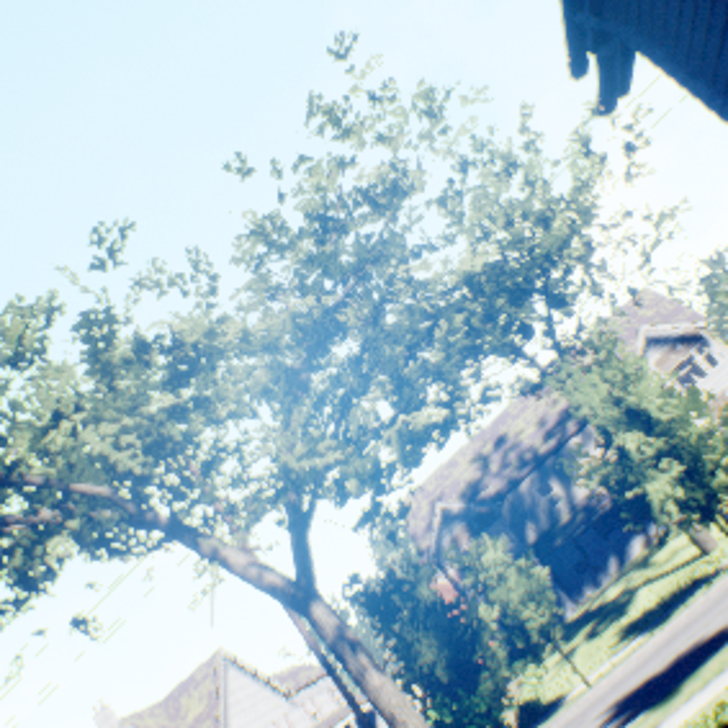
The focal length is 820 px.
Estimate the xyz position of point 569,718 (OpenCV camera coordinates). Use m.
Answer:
(6.59, 11.28, 27.72)

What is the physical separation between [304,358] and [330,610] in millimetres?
4520

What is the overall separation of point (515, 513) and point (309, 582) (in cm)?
3630

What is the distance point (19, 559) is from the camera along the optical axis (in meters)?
12.1

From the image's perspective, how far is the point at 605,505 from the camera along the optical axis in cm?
4546

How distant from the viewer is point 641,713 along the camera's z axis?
66.2 feet

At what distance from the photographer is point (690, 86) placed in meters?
8.47

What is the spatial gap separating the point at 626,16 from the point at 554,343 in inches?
1015

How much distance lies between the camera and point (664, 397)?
19909mm

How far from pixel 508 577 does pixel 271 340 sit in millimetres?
19380

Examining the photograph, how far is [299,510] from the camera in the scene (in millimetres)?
13825

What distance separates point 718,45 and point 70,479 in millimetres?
8860

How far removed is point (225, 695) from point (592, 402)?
3825cm

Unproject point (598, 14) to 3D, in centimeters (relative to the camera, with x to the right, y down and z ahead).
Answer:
(257, -388, 882)

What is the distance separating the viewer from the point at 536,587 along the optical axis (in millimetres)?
30024

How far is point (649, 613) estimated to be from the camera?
33.4m

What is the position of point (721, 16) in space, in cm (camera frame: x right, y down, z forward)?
(310, -304, 697)

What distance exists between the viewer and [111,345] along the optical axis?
12226mm
